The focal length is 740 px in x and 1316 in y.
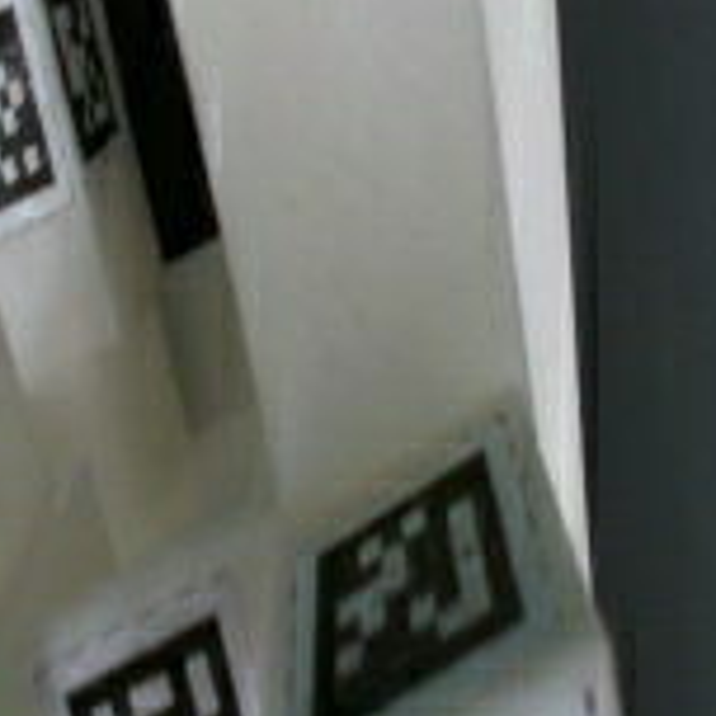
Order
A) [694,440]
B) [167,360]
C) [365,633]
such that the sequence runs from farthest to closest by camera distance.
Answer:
[694,440] > [167,360] > [365,633]

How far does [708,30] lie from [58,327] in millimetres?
146

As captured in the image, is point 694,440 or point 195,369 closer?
point 195,369

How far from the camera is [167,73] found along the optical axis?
17.3cm

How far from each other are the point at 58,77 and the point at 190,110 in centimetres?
5.2

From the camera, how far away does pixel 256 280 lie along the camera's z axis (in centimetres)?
7.5

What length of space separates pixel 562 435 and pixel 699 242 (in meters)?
0.057

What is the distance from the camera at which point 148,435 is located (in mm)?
143

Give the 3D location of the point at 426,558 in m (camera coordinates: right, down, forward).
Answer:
(0.006, 0.010, 0.068)

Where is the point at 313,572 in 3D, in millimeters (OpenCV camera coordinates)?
(-4, 12, 74)

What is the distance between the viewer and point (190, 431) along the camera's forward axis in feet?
0.531

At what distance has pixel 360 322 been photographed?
0.251 ft

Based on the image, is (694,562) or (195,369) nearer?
(195,369)

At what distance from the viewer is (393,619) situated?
6.4 cm

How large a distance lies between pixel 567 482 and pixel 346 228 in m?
0.095

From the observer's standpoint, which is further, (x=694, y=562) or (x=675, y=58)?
(x=694, y=562)

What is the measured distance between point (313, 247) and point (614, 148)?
0.125m

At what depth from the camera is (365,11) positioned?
0.232ft

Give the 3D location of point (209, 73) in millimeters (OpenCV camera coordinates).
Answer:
(-14, -15, 71)

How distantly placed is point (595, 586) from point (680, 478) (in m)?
0.027

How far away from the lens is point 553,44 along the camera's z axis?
0.143m

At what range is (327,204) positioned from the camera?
0.074 meters

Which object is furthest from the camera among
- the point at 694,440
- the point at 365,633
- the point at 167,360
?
the point at 694,440
